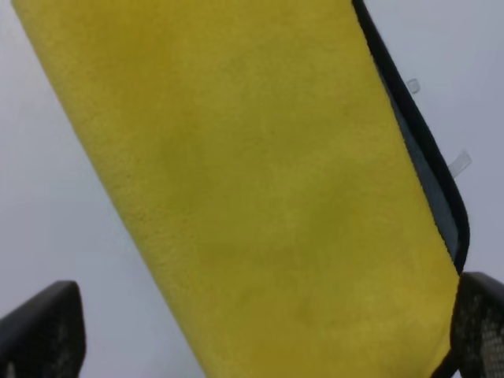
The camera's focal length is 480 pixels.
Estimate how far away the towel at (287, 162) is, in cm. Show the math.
True span ≈ 12.8 cm
Endpoints: (126, 225), (395, 120)
Span in the image = sqrt((395 - 126)^2 + (225 - 120)^2) = 289 px
Depth = focal length * true span / span in the image = 480 * 12.8 / 289 = 21.3 cm
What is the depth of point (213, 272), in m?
0.201
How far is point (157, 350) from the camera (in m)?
0.231
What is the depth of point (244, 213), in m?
0.204
